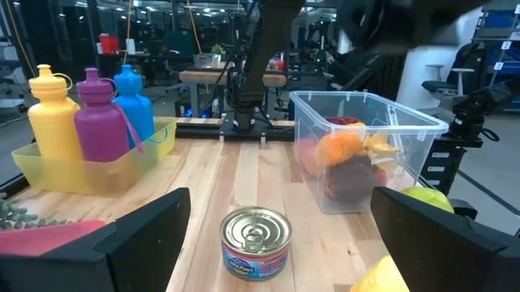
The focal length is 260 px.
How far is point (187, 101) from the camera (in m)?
2.572
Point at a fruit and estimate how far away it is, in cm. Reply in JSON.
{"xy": [426, 195], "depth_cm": 34.5}
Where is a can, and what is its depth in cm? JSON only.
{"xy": [255, 227], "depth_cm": 31.3}
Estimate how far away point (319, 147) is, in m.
0.388
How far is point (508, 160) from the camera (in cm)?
275.6
